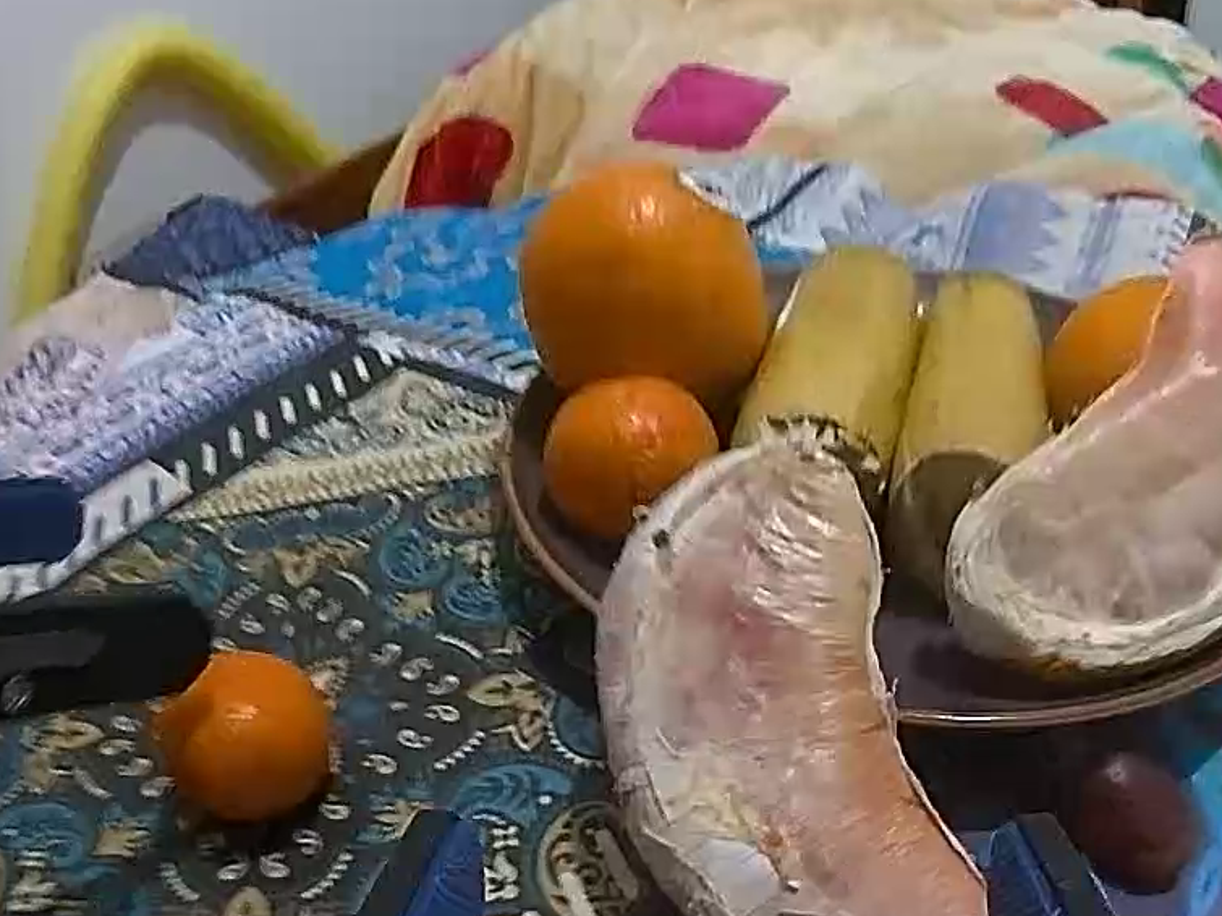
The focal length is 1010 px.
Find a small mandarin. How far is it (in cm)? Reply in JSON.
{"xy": [625, 455], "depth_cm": 19.9}
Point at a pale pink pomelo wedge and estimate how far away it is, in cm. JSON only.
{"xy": [1148, 492], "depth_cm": 17.4}
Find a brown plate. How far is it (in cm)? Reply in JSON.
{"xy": [1164, 678], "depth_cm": 16.9}
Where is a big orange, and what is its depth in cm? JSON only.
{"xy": [641, 277], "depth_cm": 20.9}
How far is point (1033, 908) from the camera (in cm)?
9.9
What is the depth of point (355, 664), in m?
0.20
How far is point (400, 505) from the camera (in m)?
0.24
